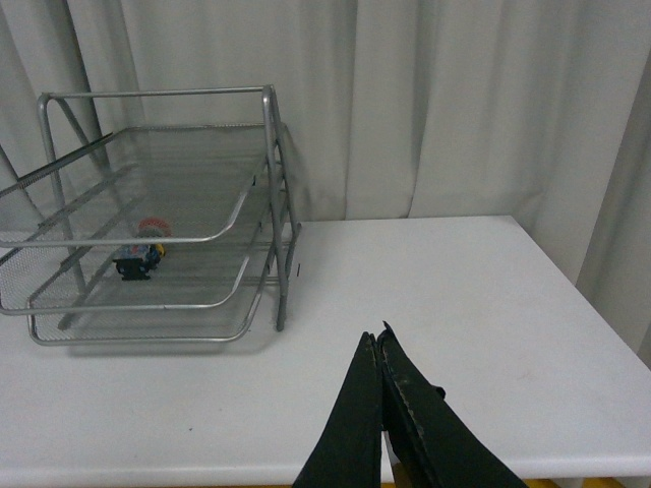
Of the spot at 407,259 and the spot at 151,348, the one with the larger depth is the spot at 407,259.
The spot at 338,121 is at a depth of 62.6 centimeters.
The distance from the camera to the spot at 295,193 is 69.2 centimeters.
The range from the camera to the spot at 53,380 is 43.4 centimeters.
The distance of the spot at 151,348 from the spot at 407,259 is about 36.7 centimeters.
